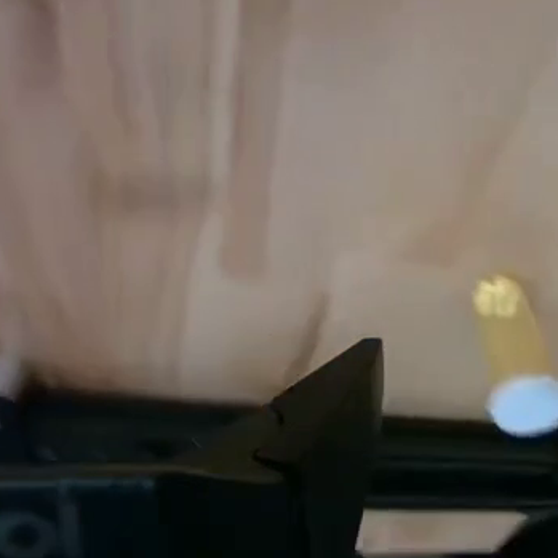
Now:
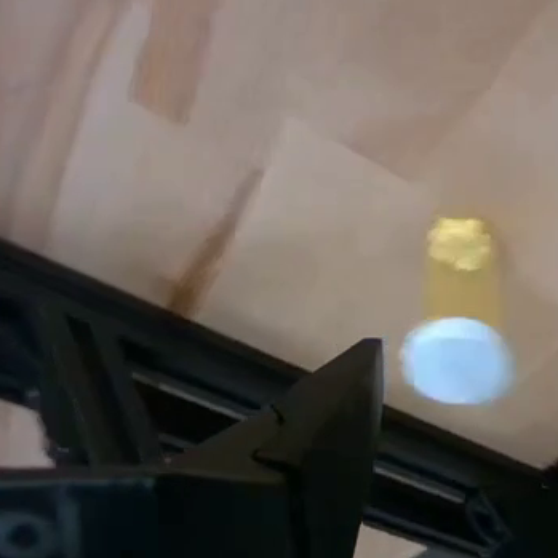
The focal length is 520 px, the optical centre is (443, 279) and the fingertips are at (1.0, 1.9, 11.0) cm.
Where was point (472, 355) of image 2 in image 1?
[536, 398]
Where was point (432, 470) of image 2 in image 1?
[513, 459]
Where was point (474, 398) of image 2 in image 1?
[547, 427]
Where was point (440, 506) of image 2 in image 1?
[530, 481]
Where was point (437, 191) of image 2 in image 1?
[470, 263]
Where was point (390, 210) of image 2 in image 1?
[437, 287]
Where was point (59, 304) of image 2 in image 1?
[202, 433]
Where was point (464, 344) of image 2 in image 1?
[530, 392]
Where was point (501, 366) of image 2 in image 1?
out of view
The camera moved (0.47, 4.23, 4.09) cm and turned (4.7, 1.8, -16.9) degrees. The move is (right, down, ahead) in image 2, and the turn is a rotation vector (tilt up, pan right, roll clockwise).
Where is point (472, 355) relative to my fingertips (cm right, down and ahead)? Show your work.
In image 1: (536, 398)
Lens distortion: small
With the camera's turn undone = (536, 398) rotated by (-4.7, -1.8, 16.9) degrees = (476, 463)
Parallax in y = 463 - 355 = 108 px
Pixels from centre = 463 - 279 = 184 px
Depth = (focal length * move down - pixels from centre * move ahead) / parallax = (520 * 4.23 - 184 * 4.09) / 108 = (2199.6 - 752.56) / 108 = 1447.04 / 108 = 13.4 cm
Right of the camera = (x - centre x) * depth / focal length = (472 - 443) * 13.4 / 520 = 0.7 cm
Down from the camera = (y - centre y) * depth / focal length = (355 - 279) * 13.4 / 520 = 2.0 cm
From the fingertips = (right, down, depth) - fingertips = (0.7, 2.0, 13.4) - (1.0, 1.9, 11.0) = (-0.3, 0.1, 2.4) cm
Between the fingers? no
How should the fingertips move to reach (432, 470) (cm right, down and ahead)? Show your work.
In image 1: (513, 459)
Lens distortion: small
With the camera's turn undone = (513, 459) rotated by (-4.7, -1.8, 16.9) degrees = (435, 518)
Parallax in y = 518 - 470 = 48 px
Pixels from centre = 518 - 279 = 239 px
Depth = (focal length * move down - pixels from centre * move ahead) / parallax = (520 * 4.23 - 239 * 4.09) / 48 = (2199.6 - 977.51) / 48 = 1222.09 / 48 = 25.5 cm
Right of the camera = (x - centre x) * depth / focal length = (432 - 443) * 25.5 / 520 = -0.5 cm
Down from the camera = (y - centre y) * depth / focal length = (470 - 279) * 25.5 / 520 = 9.4 cm
From the fingertips = (right, down, depth) - fingertips = (-0.5, 9.4, 25.5) - (1.0, 1.9, 11.0) = (-1.5, 7.5, 14.5) cm
Between the fingers? no
